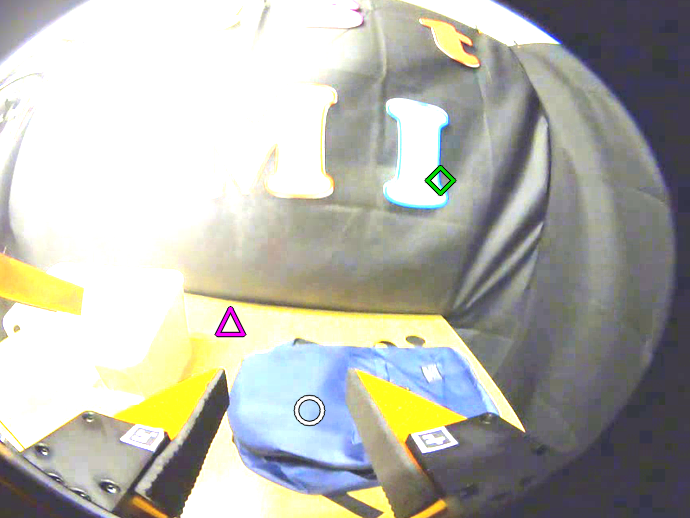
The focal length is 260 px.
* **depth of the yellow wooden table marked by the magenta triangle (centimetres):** 54.5
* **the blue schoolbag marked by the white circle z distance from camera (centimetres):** 25.8
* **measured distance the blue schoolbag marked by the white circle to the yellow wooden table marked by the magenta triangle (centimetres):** 37.1
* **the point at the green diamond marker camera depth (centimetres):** 59.0
